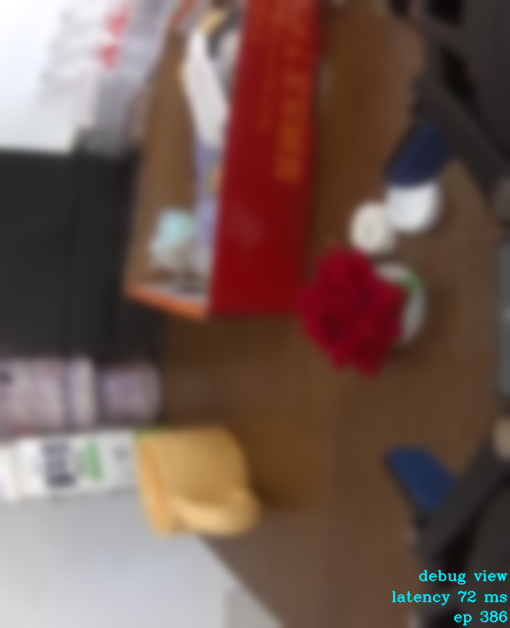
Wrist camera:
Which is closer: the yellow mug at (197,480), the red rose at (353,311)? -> Of the two, the yellow mug at (197,480) and the red rose at (353,311), the one nearest the camera is the red rose.
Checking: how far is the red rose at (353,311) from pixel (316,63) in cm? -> Measured point to point, the red rose at (353,311) and pixel (316,63) are 19.6 cm apart.
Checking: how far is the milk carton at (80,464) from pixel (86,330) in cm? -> Measured point to point, the milk carton at (80,464) and pixel (86,330) are 17.0 cm apart.
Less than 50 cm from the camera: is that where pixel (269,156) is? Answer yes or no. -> Yes
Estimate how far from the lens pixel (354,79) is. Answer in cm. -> Measured from the camera, pixel (354,79) is 23.0 cm away.
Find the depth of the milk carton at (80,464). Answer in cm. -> By my estimate, the milk carton at (80,464) is 44.4 cm from the camera.
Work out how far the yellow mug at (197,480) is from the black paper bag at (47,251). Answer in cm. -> distance from the yellow mug at (197,480) to the black paper bag at (47,251) is roughly 34.3 cm
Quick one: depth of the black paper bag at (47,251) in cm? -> The camera is separated from the black paper bag at (47,251) by 46.8 cm.
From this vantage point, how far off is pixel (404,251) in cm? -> Seen from the camera, pixel (404,251) lies at a depth of 19.9 cm.
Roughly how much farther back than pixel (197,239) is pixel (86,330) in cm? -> From the camera, pixel (86,330) is more distant than pixel (197,239) by 20.0 cm.
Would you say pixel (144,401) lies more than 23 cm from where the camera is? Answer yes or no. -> Yes
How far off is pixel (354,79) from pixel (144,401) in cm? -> Between pixel (144,401) and pixel (354,79), the distance is 46.6 cm.
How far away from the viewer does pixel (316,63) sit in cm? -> Seen from the camera, pixel (316,63) lies at a depth of 25.3 cm.
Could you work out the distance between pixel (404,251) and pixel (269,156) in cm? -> Taking depth into account, pixel (404,251) and pixel (269,156) are 10.4 cm apart.
